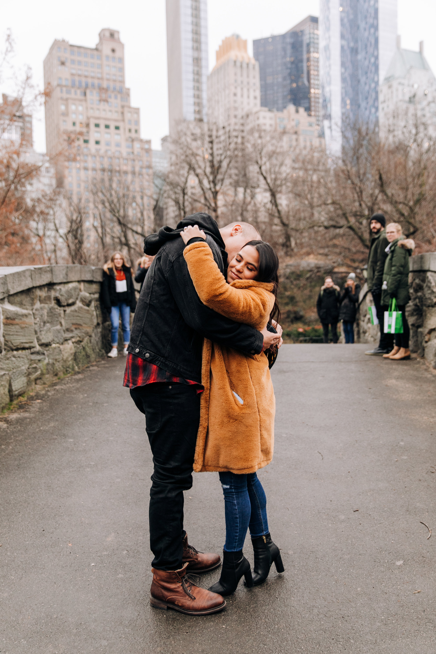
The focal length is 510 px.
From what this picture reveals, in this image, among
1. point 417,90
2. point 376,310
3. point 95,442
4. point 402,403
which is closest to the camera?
point 95,442

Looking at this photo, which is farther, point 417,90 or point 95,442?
point 417,90

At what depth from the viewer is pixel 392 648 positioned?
2.05 m

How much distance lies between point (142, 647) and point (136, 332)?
133 cm

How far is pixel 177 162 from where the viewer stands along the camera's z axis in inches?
1153

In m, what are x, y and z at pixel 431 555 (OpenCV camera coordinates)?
(1.13, 1.22, 2.70)

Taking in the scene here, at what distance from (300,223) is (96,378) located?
15384 mm

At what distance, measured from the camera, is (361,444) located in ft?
14.4

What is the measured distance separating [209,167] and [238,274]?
29107 millimetres

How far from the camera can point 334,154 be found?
21.2 m

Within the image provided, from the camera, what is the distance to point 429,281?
737cm

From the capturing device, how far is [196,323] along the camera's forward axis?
2203 millimetres

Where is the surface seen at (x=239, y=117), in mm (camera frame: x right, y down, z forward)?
(1347, -13287, 32312)

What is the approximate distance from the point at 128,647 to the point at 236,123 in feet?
102

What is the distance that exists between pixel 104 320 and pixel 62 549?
20.1 feet

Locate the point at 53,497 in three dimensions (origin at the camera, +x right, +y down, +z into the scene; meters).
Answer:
(-1.11, 1.15, 3.43)

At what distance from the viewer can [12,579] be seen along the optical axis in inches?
100

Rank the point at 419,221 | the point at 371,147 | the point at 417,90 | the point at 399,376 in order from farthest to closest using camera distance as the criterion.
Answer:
the point at 417,90, the point at 371,147, the point at 419,221, the point at 399,376

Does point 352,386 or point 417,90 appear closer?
point 352,386

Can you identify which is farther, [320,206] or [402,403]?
[320,206]

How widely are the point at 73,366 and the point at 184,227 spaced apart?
529 cm

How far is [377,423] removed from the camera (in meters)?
4.90

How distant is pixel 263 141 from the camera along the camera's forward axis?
1135 inches
